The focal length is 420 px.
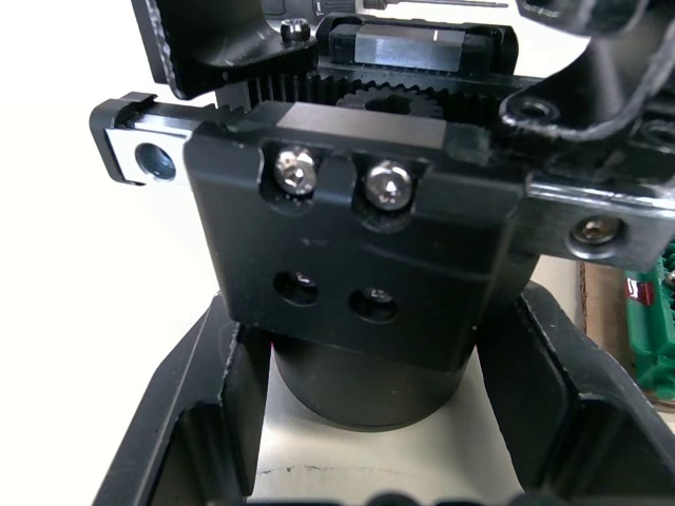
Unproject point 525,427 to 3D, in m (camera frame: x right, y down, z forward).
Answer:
(0.030, 0.028, 0.066)

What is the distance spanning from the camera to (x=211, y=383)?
60mm

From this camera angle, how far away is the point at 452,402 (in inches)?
3.64

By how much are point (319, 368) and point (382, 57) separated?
0.05 m

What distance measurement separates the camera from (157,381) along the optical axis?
0.200 feet

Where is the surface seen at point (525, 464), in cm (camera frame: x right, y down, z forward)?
(3.0, 3.4, 6.5)

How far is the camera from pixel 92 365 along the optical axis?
0.317 feet

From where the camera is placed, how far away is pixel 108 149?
62mm

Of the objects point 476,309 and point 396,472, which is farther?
point 396,472

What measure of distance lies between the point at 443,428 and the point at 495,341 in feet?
0.09

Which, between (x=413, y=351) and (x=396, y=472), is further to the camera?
(x=396, y=472)

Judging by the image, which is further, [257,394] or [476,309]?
[257,394]

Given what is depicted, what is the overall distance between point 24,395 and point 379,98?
9.9cm

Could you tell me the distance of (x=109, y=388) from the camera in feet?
0.30

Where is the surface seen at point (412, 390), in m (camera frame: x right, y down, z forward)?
(0.014, 0.025, 0.074)

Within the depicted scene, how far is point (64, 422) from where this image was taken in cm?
8.8

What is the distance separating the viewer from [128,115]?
0.202 ft

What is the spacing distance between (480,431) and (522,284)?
0.149ft

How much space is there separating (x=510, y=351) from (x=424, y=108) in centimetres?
4.2

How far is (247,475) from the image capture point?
6.6 cm

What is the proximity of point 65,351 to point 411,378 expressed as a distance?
0.08 m
